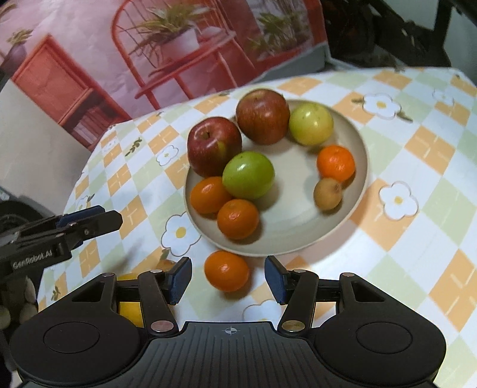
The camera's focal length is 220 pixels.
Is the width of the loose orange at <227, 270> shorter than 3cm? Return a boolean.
False
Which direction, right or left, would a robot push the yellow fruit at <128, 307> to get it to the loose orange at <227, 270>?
Right.
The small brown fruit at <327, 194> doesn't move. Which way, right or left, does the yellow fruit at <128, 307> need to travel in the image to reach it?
Right.
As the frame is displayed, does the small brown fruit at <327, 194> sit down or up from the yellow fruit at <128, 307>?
Up.
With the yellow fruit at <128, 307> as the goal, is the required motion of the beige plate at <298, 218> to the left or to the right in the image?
Left.
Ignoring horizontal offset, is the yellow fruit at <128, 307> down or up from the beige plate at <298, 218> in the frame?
Down.
